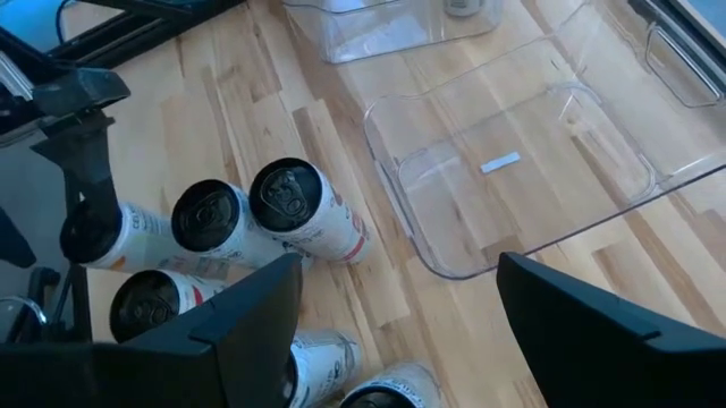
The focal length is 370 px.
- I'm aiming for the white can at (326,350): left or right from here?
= left
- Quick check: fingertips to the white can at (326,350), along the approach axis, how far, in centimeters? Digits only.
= 11.8
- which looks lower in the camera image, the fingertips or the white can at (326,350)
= the white can at (326,350)
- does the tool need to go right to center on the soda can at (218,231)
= no
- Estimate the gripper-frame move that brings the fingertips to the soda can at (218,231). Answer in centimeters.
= left: 11.7 / down: 5.3 / forward: 13.8
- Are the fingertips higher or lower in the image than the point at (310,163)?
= lower
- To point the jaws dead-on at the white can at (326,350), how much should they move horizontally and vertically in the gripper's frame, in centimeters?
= left: 4.3 / down: 14.0
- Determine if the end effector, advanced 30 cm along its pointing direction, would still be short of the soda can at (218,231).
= no
